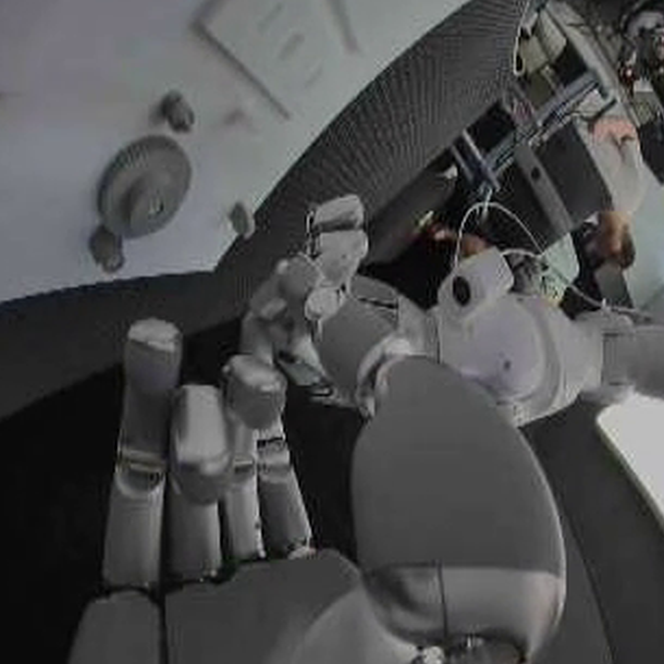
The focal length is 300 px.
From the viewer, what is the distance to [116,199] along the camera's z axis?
0.13 metres

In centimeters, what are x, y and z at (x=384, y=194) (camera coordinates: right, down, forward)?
(11.3, -23.7, 61.3)

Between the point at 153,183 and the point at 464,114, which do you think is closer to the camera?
the point at 153,183

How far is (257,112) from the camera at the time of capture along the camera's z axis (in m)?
0.18

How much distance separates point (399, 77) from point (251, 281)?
325 mm

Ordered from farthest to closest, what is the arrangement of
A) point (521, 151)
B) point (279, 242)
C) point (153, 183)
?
point (521, 151)
point (279, 242)
point (153, 183)

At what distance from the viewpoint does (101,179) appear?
12.6 centimetres

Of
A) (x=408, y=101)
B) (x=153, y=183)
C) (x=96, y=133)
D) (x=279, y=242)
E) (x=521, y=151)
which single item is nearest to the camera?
(x=96, y=133)

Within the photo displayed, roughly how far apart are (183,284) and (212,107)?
190 millimetres

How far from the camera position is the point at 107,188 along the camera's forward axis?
0.411ft

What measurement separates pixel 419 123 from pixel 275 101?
0.30m

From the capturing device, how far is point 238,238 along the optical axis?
0.32 metres

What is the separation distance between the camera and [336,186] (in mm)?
406

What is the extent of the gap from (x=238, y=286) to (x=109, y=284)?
0.25 meters

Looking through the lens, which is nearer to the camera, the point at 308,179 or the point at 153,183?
the point at 153,183

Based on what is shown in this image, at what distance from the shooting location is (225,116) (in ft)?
0.55

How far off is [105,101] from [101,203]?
0.05 metres

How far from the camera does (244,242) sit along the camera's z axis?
0.34 metres

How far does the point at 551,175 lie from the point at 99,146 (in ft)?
4.77

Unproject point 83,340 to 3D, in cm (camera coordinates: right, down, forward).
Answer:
(-22.8, -0.1, 21.3)

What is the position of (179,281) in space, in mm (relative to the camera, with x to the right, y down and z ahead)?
(-164, -47, 293)

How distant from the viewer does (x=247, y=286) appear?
1.556 ft

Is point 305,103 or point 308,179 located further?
point 308,179
